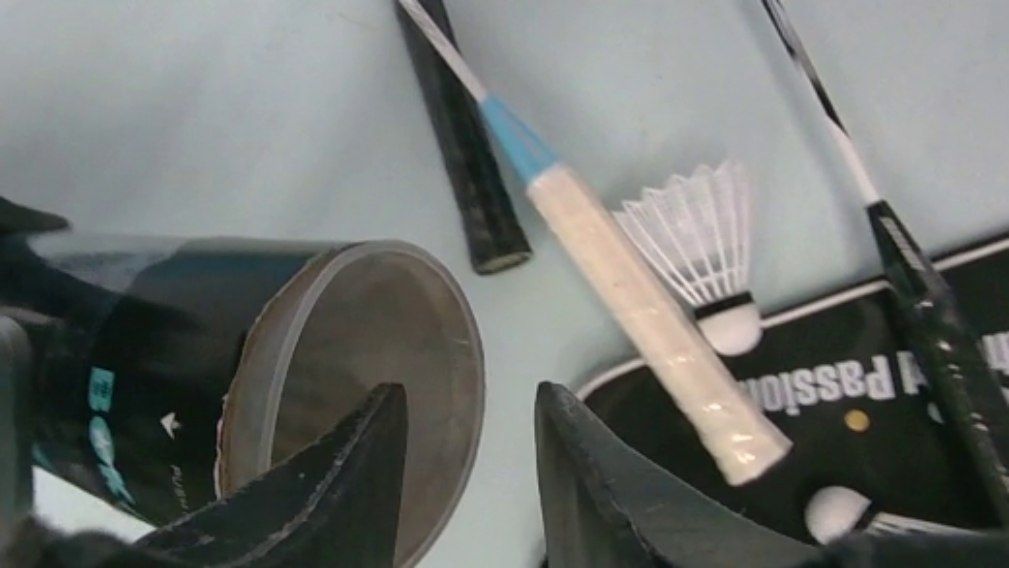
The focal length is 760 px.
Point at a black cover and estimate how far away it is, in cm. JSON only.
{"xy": [926, 410], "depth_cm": 33.1}
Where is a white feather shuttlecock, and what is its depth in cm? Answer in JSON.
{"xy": [703, 237], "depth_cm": 32.1}
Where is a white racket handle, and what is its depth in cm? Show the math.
Pixel: (640, 309)
Endpoints: (537, 179), (765, 470)
Size in pixels = sqrt((765 - 537)^2 + (470 - 179)^2) = 370 px
Actual size: about 15.8 cm
Distance = focal length * actual size / size in pixels = 760 * 15.8 / 370 = 32.5 cm
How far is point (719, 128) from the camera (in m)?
0.37
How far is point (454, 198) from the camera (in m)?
0.38
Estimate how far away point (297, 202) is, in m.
0.39
